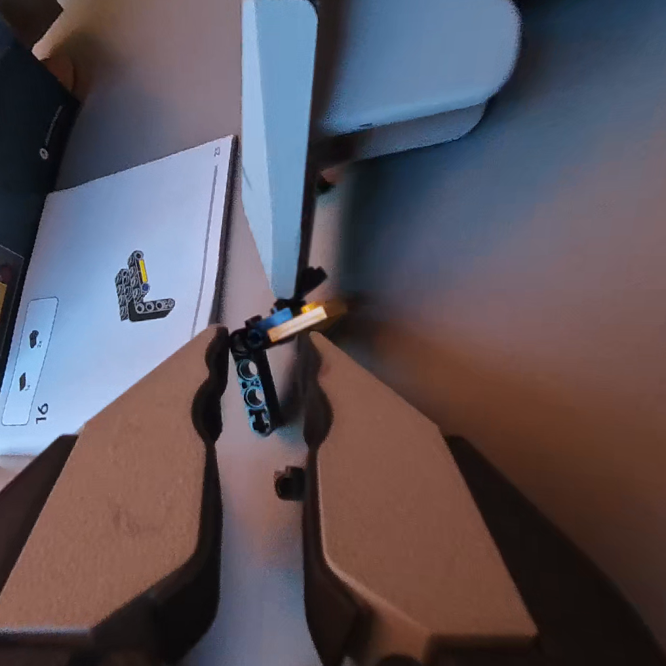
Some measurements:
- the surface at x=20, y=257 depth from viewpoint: 22 cm
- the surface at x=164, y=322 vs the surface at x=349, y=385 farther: the surface at x=164, y=322
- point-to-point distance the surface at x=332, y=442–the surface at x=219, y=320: 10 cm
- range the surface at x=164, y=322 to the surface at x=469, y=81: 12 cm
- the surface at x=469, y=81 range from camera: 13 cm
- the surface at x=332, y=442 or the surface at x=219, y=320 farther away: the surface at x=219, y=320
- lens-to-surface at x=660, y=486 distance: 12 cm
